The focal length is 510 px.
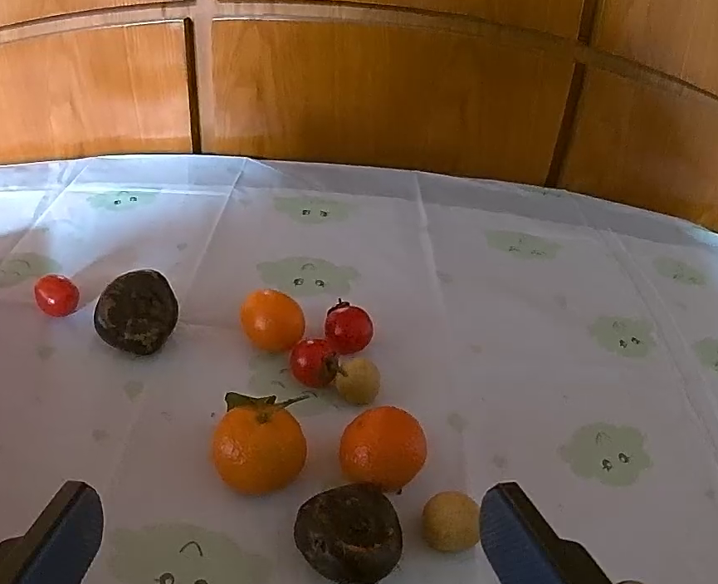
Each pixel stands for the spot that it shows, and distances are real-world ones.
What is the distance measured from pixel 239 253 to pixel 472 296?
0.172 meters

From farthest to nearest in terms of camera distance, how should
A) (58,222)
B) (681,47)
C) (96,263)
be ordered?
(681,47) > (58,222) > (96,263)

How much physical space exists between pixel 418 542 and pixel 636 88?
0.519 metres

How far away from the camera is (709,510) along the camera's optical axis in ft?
0.766

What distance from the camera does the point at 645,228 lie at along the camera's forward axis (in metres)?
0.511

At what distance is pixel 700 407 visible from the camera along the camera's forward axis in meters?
0.303

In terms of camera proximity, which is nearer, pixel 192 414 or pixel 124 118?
pixel 192 414

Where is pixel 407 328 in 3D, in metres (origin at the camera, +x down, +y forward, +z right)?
(0.023, 0.327, 0.031)

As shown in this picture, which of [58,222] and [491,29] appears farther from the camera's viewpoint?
[491,29]

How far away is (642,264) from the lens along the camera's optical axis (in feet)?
1.468

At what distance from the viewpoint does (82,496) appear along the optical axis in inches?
3.51

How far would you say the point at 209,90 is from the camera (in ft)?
1.587

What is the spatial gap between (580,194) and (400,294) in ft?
1.046

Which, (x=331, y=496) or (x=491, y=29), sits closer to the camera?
(x=331, y=496)

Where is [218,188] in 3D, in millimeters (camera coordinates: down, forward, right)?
(-96, 445, -125)

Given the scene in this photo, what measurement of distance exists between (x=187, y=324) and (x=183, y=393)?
5.7 centimetres

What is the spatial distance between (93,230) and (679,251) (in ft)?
1.909

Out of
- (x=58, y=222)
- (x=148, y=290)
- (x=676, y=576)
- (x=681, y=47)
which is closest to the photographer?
(x=676, y=576)

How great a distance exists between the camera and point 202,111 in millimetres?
497

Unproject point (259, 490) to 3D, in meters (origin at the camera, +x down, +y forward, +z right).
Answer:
(0.086, 0.207, -0.042)

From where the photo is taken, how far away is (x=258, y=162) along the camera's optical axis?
0.492 meters

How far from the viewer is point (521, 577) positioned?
0.279ft

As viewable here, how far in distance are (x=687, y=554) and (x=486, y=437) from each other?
140mm
